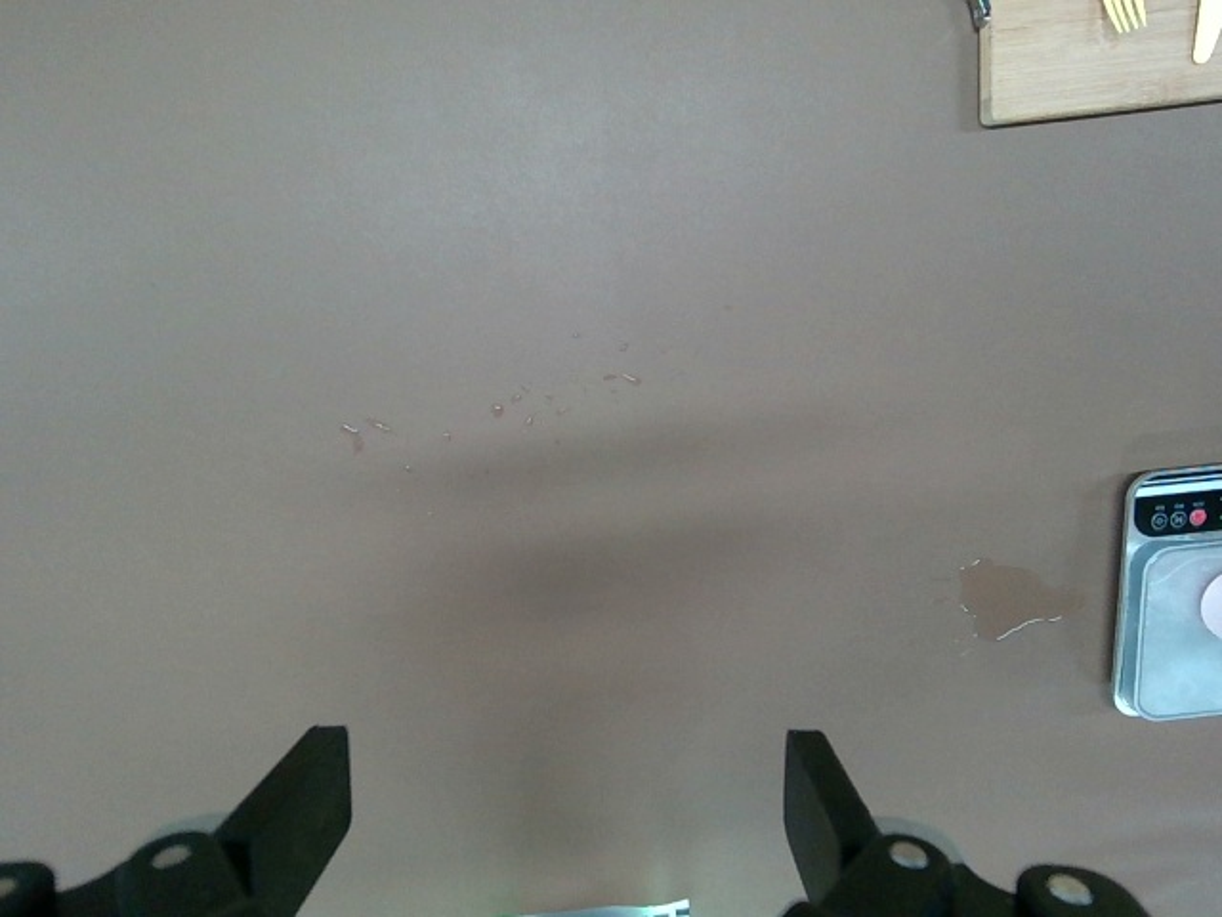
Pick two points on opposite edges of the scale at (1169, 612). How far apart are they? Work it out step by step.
Real span ≈ 19.6 cm
Opposite edges: (1167, 470), (1167, 719)
Span in pixels = 719 - 470 = 249 px
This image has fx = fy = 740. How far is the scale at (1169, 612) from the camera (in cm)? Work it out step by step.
Distance = focal length * real span / span in pixels = 740 * 19.6 / 249 = 58.2 cm
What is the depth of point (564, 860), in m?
0.623
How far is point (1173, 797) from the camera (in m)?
0.628
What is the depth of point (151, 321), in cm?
50.5
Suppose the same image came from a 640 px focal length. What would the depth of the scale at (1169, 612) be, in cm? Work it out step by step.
Distance = focal length * real span / span in pixels = 640 * 19.6 / 249 = 50.4 cm
